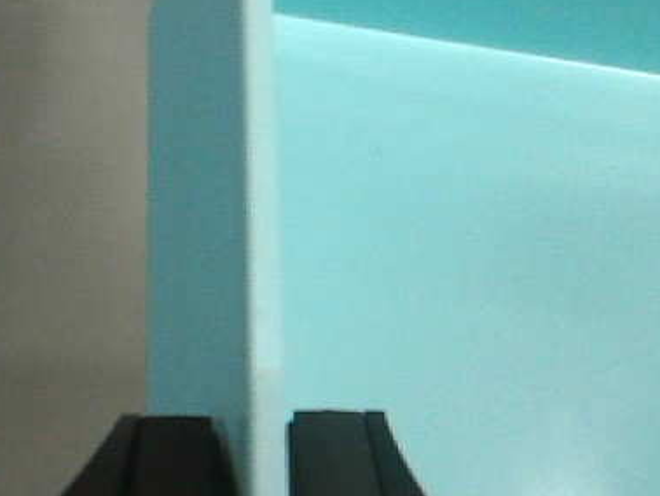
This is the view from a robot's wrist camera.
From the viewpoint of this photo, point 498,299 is 237 millimeters away.
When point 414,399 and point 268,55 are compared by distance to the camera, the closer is point 268,55.
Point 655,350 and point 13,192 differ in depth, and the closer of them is point 655,350.
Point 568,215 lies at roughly 250 millimeters from the camera.
